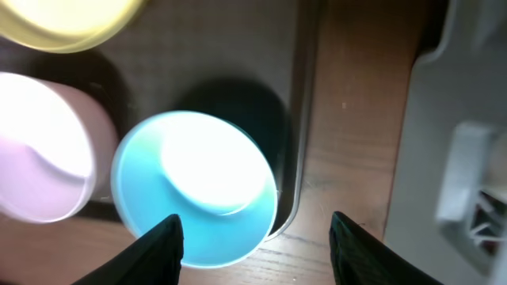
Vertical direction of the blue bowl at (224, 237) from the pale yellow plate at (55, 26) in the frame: down
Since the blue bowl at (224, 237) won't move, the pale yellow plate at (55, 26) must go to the right in the image to meet it.
